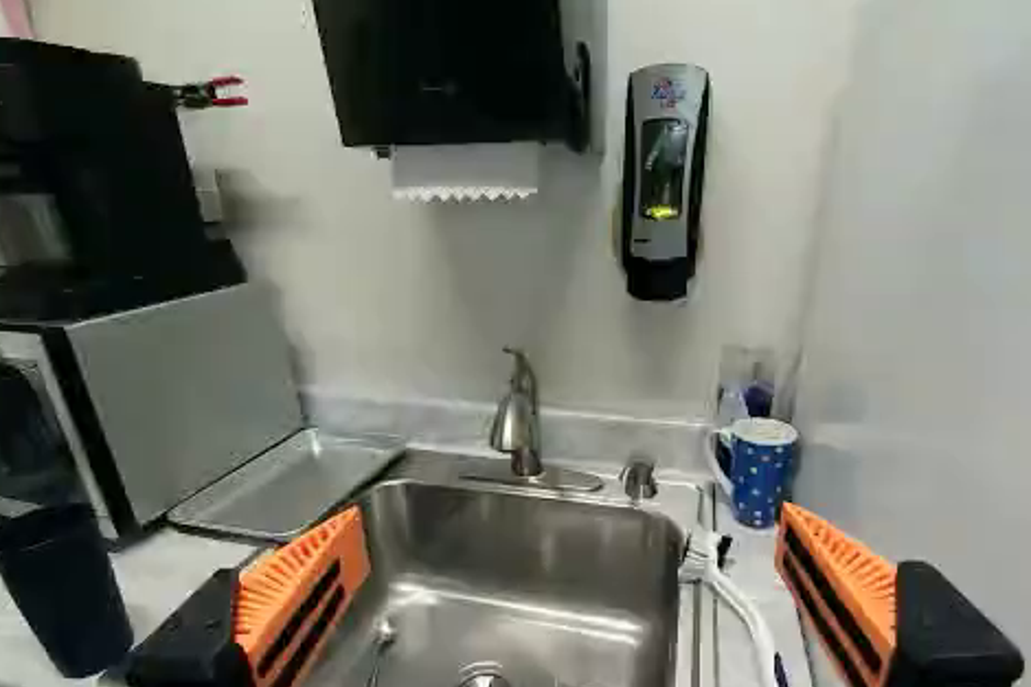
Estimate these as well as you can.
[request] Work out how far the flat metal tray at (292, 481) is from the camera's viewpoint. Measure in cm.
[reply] The camera is 90.8 cm from the flat metal tray at (292, 481).
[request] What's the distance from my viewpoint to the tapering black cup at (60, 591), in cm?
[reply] It's roughly 51.6 cm from the lens.
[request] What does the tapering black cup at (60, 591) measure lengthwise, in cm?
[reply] Around 18.9 cm, longest side.
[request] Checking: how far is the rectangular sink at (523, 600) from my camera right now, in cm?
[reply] Roughly 89.9 cm from the viewpoint.
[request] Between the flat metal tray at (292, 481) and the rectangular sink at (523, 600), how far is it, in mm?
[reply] The distance is about 447 mm.
